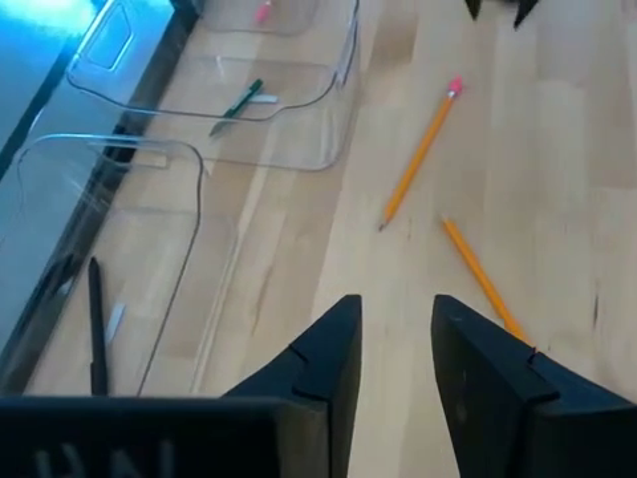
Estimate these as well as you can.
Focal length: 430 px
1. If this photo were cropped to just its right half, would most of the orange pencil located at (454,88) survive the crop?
Yes
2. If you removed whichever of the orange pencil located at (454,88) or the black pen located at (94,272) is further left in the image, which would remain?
The orange pencil
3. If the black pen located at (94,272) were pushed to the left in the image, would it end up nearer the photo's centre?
No
